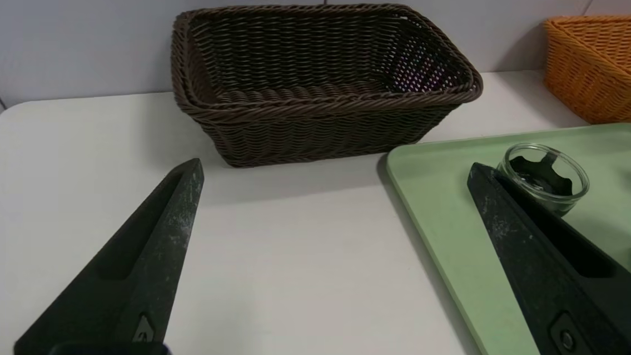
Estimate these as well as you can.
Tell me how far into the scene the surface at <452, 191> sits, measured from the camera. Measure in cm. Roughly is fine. approx. 39 centimeters
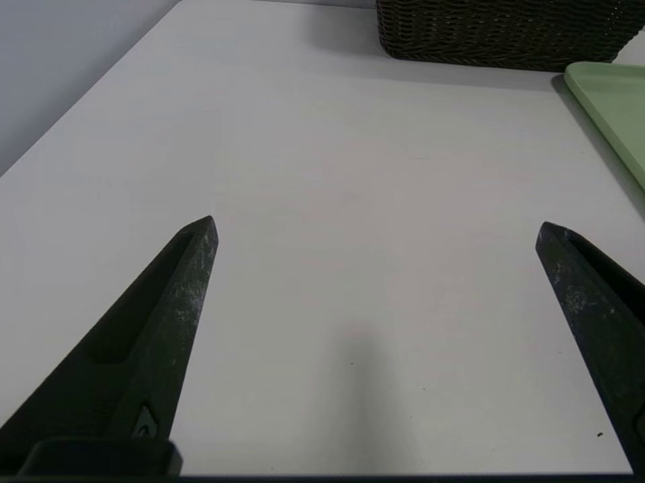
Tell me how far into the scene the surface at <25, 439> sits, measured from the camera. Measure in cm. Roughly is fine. approx. 6 centimeters
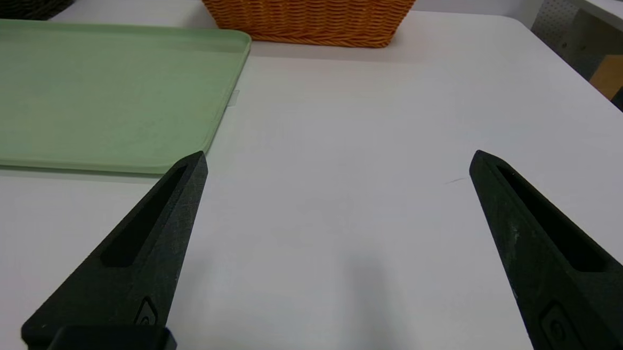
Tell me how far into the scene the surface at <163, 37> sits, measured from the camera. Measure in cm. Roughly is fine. approx. 45 centimeters
